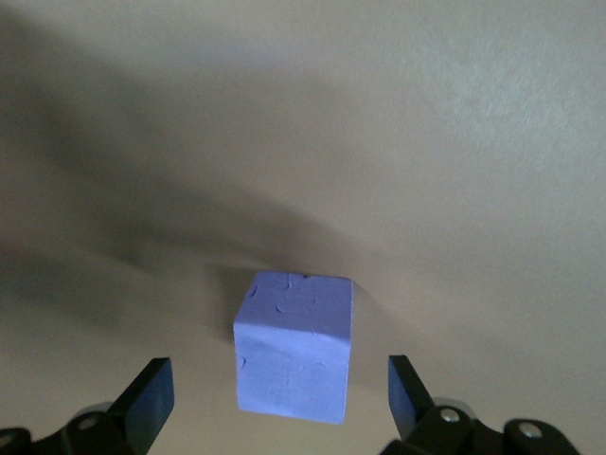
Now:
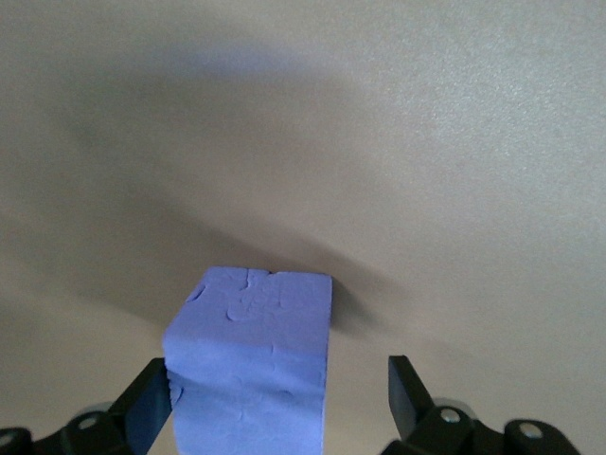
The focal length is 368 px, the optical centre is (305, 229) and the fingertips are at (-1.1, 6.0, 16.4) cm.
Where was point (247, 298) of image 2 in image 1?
[290, 296]
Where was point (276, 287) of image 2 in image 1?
[310, 288]
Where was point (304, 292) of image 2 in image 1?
[332, 292]
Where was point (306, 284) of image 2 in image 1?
[333, 286]
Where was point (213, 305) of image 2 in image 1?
[265, 301]
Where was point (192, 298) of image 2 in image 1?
[249, 295]
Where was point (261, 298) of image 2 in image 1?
[300, 296]
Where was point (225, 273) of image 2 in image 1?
[271, 276]
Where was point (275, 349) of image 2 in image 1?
[314, 333]
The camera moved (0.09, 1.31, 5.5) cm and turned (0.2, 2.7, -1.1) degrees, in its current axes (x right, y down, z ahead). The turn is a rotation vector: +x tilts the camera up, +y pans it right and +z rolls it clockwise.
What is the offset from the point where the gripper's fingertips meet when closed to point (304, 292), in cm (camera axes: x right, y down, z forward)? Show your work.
Match in image 1: (332, 292)
Lens distortion: small
Without the rotation = (332, 292) rotated by (-0.2, -2.7, 1.1) degrees = (313, 294)
Shift in x = 313 − 304 = 9 px, too small to triangulate
Depth ≈ 15.9 cm
Right of the camera = (x − centre x) × depth / focal length = (304 − 305) × 15.9 / 368 = 0.0 cm
Down from the camera = (y − centre y) × depth / focal length = (292 − 229) × 15.9 / 368 = 2.7 cm
From the fingertips = (right, down, depth) − fingertips = (0.0, 2.7, 15.9) − (-1.1, 6.0, 16.4) = (1.1, -3.3, -0.5) cm
Is that point where the fingertips would close? no
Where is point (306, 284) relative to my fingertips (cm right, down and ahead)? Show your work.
Match in image 1: (333, 286)
Lens distortion: small
Without the rotation = (333, 286) rotated by (-0.2, -2.7, 1.1) degrees = (315, 288)
Shift in x = 315 − 306 = 9 px, too small to triangulate
Depth ≈ 16.5 cm
Right of the camera = (x − centre x) × depth / focal length = (306 − 305) × 16.5 / 368 = 0.0 cm
Down from the camera = (y − centre y) × depth / focal length = (284 − 229) × 16.5 / 368 = 2.5 cm
From the fingertips = (right, down, depth) − fingertips = (0.0, 2.5, 16.5) − (-1.1, 6.0, 16.4) = (1.1, -3.5, 0.1) cm
Is that point where the fingertips would close? no
